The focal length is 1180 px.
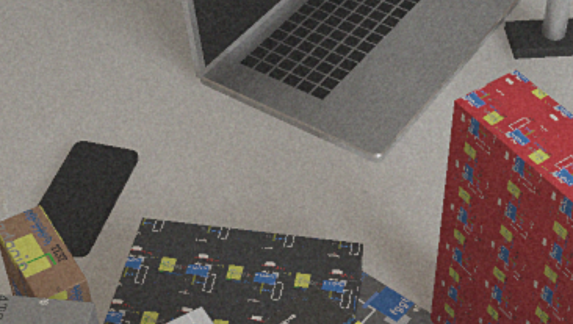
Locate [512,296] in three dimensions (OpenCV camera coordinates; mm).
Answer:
(183, 109, 946)

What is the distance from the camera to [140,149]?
126.0cm

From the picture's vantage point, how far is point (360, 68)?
1328 mm

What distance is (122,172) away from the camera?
1.224 m

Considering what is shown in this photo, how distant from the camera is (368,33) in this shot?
4.498ft

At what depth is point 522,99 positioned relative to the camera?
0.894m

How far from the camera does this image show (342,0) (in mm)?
1414

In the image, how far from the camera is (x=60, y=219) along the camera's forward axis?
1.181 metres

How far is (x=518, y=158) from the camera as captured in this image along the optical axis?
0.853 metres

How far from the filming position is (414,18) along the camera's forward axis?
54.75 inches
